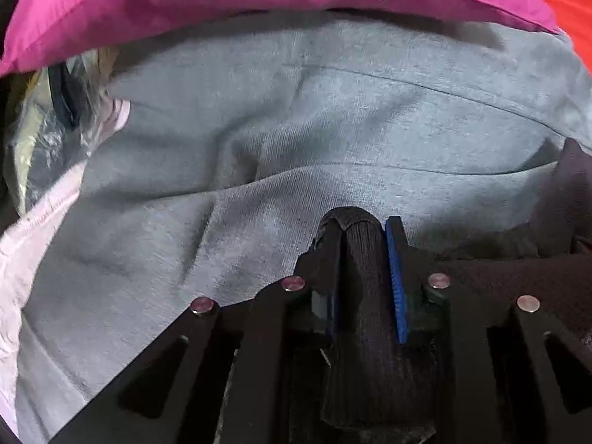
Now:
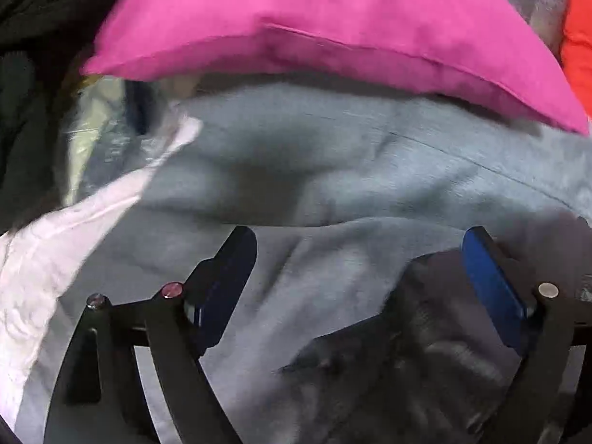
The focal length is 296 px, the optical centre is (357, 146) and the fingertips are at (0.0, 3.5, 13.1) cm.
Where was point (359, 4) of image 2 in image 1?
out of view
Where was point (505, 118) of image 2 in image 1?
[446, 25]
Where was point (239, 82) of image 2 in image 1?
[150, 50]
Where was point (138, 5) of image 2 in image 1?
out of view
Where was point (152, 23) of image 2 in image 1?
[37, 10]
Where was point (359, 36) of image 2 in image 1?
out of view
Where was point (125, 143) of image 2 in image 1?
[60, 141]
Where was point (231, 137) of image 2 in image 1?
[149, 109]
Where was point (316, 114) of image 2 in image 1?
[225, 62]
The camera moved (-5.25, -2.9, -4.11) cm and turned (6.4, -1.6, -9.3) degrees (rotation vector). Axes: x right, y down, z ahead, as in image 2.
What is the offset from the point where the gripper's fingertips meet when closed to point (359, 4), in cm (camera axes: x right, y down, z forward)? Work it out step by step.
Same point in image 1: out of view, so can't triangulate
Estimated depth ≈ 15.7 cm
Right of the camera ≈ 0.1 cm
Down from the camera ≈ -8.2 cm
Offset = (right, down, depth) - fingertips = (0.1, -8.2, 15.7) - (0.0, 3.5, 13.1) = (0.1, -11.7, 2.6) cm
Between the fingers? no
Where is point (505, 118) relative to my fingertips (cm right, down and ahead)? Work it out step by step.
Same point in image 1: (446, 25)
Lens distortion: too large to triangulate
Estimated depth ≈ 26.8 cm
Right of the camera ≈ 14.8 cm
Down from the camera ≈ -2.8 cm
Offset = (right, down, depth) - fingertips = (14.8, -2.8, 26.8) - (0.0, 3.5, 13.1) = (14.8, -6.3, 13.7) cm
Between the fingers? no
